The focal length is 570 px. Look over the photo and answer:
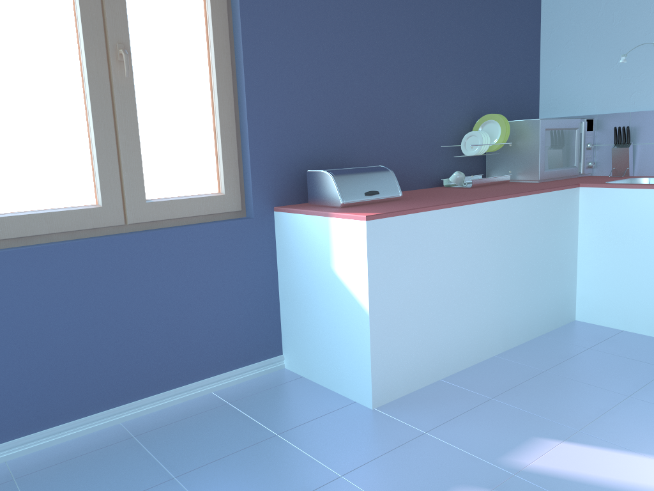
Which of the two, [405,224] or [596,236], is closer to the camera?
[405,224]

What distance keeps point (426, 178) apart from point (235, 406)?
1.61 meters

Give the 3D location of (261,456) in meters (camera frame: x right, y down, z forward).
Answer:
(-0.22, 0.70, 1.89)

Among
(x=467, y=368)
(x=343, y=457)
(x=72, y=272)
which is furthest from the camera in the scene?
(x=467, y=368)

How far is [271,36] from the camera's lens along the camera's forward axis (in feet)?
7.92

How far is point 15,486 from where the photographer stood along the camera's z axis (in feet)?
5.82

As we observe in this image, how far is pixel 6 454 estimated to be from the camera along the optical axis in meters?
1.93

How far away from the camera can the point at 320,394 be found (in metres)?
2.34

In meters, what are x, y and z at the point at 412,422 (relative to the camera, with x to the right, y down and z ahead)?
(0.31, 0.64, 2.07)

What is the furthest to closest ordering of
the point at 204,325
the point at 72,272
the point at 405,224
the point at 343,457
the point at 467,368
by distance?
the point at 467,368, the point at 204,325, the point at 405,224, the point at 72,272, the point at 343,457

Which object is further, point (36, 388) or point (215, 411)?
point (215, 411)

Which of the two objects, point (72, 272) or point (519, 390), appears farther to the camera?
point (519, 390)

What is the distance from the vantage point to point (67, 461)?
1906 millimetres

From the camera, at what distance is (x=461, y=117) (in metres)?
3.26

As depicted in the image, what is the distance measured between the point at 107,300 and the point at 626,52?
3105 mm

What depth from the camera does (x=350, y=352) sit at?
2236 mm

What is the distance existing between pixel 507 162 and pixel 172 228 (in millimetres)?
2004

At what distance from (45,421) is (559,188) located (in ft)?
8.25

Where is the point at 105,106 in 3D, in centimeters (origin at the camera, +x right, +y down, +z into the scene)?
(-81, -50, 206)

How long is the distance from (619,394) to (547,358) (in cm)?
41

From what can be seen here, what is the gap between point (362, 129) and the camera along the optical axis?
2792mm

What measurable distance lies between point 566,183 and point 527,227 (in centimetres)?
53

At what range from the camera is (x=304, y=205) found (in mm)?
2521
